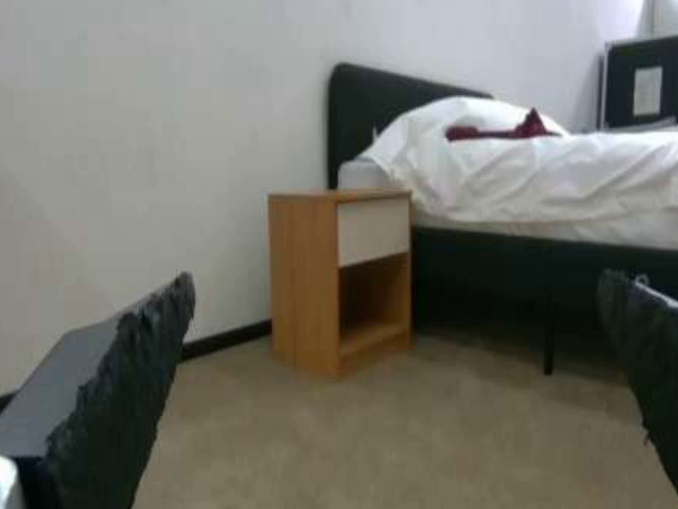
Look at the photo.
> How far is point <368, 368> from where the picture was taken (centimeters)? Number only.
165.3
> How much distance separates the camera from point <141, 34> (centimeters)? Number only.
158.3
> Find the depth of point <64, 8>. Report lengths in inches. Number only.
56.4
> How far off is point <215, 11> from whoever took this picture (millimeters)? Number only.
1751
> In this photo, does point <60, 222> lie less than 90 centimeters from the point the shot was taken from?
no
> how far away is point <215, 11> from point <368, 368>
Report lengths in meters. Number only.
1.045
